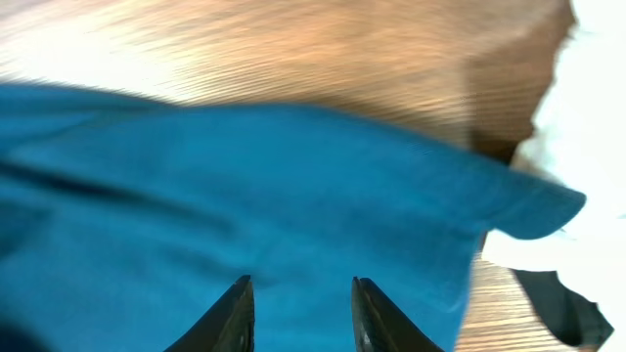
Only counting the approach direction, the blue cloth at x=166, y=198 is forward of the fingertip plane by 4.4 in.
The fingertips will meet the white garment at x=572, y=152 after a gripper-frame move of 5.6 in to the right, 0.5 in up and 3.5 in forward.
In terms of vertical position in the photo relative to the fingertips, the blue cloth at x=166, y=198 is further up.
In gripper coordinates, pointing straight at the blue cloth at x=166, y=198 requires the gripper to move down.
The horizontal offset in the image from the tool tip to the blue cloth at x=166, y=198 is 3.8 in to the left.
